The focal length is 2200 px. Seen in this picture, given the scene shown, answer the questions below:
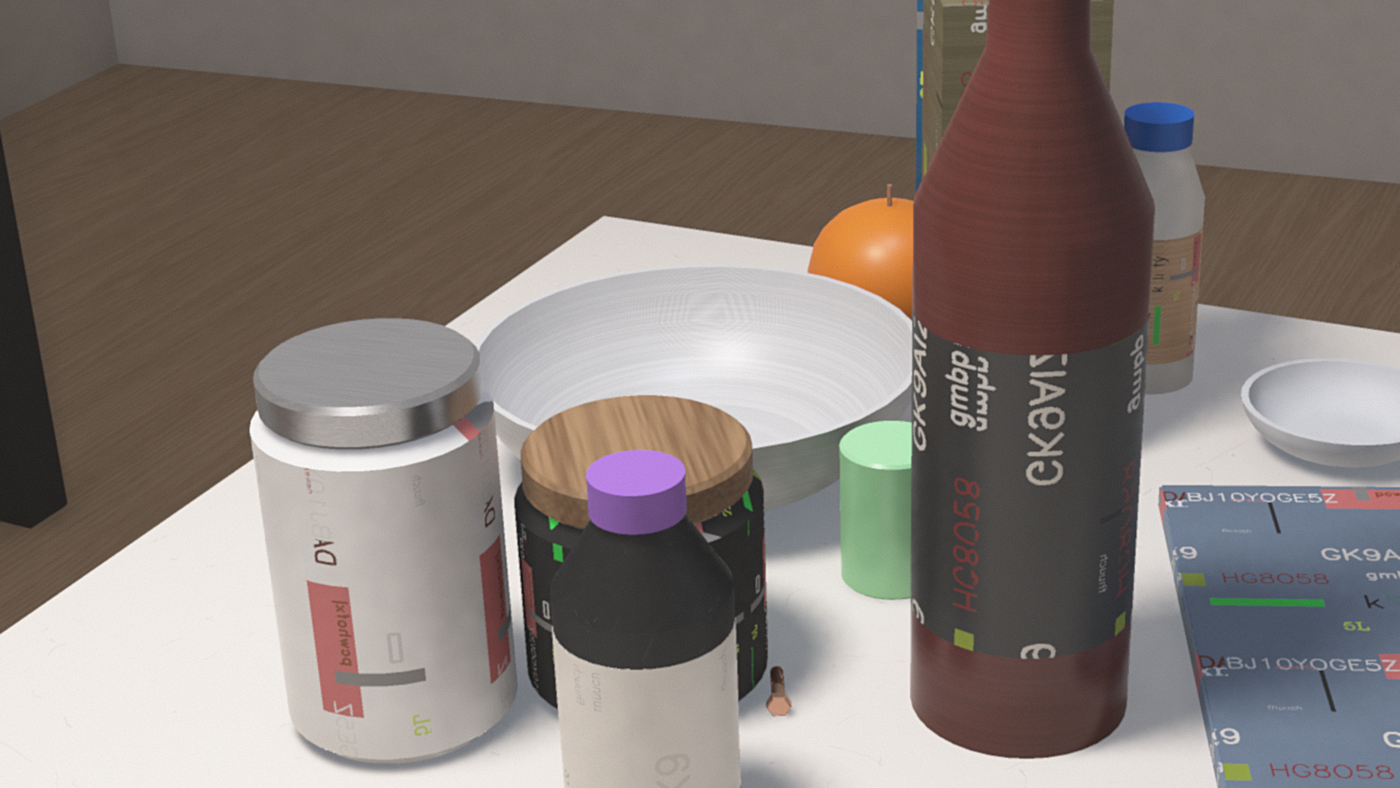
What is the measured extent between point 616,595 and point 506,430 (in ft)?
0.745

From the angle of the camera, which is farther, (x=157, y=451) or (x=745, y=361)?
(x=157, y=451)

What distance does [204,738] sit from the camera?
77.2 centimetres

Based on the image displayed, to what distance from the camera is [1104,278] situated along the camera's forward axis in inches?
26.46

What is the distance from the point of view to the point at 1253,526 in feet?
2.830

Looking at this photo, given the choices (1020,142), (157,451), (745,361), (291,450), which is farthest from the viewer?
(157,451)

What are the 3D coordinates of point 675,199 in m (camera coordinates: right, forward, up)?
(-0.041, 3.704, 0.328)

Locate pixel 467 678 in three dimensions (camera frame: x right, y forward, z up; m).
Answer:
(-0.079, 0.745, -0.096)

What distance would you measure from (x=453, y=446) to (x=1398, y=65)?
3.155 metres

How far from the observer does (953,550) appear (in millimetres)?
721

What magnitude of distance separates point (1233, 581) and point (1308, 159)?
301.6 centimetres

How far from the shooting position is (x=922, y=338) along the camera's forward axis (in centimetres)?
70.4

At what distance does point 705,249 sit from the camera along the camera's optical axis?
1.174 m

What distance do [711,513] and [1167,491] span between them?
0.242m

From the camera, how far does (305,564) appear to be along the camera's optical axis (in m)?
0.720

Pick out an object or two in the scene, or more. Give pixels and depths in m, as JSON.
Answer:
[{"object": "cylinder", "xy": [876, 509], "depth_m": 0.824}, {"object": "bowl", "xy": [712, 354], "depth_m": 0.999}]

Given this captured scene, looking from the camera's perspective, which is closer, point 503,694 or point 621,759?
point 621,759

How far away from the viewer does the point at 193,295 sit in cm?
339.6
